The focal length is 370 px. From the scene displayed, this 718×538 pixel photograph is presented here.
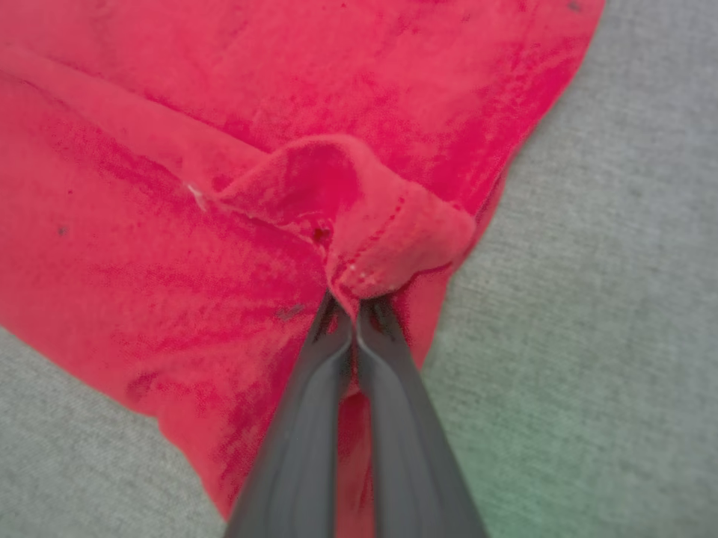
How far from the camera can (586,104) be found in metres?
0.107

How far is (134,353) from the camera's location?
100mm

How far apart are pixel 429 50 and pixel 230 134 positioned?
0.218ft

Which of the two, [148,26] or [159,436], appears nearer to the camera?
[159,436]

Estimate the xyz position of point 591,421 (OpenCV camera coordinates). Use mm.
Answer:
(58, 38, 91)

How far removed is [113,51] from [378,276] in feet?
0.398

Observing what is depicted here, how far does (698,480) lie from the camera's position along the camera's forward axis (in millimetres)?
87

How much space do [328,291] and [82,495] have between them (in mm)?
94

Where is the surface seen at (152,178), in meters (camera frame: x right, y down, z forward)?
(-0.064, -0.028, 0.109)

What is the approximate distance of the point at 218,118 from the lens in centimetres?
11.1

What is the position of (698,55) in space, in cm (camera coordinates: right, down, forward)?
(10.6, -6.6, 10.9)

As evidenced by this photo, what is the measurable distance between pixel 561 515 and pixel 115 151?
0.162 metres

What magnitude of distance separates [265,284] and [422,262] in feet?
0.142

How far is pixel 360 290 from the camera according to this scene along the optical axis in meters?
0.088

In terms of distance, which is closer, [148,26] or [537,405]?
[537,405]

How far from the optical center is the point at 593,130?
10.5cm

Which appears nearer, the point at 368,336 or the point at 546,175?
the point at 368,336

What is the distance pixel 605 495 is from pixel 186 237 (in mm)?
130

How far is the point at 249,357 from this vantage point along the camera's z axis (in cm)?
9.7

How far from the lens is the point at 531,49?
0.108 metres

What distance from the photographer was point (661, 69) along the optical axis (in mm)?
109
